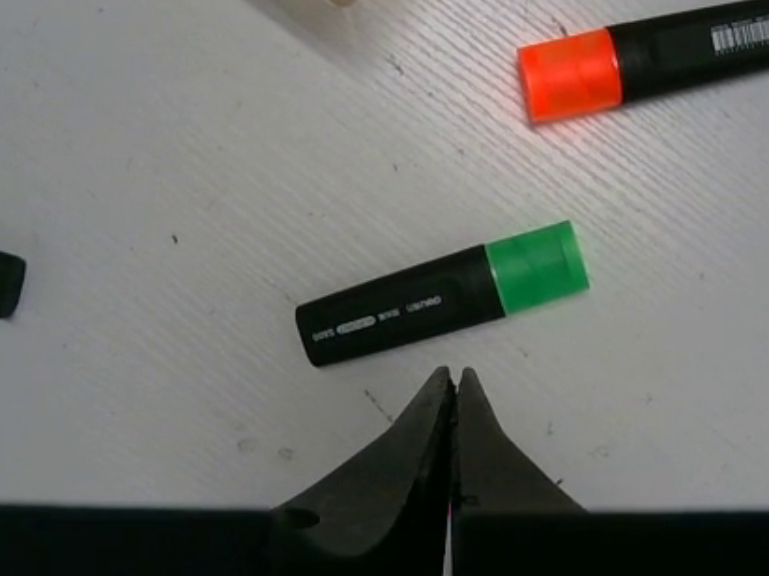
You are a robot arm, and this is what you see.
Q: The orange-capped highlighter, left of the hand or right of it?
A: right
Q: How far forward must the end effector still travel before its fingertips come level with the orange-capped highlighter?
A: 0.141 m
